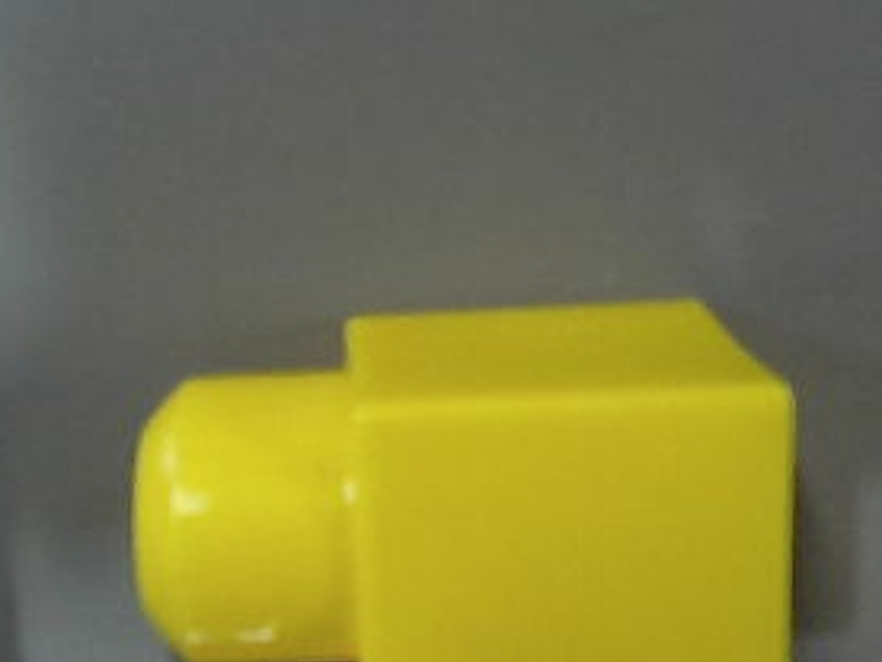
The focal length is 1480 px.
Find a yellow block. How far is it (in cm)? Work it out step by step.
Position in the image: (519, 519)
Edge pixels: (148, 609), (787, 609)
Span in the image = 787 − 148 = 639 px
True span ≈ 5.9 cm
Distance from the camera = focal length × true span ÷ span in the image = 1480 × 5.9 ÷ 639 = 13.7 cm
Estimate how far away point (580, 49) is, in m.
0.155
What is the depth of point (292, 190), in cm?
15.6
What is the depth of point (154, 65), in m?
0.153
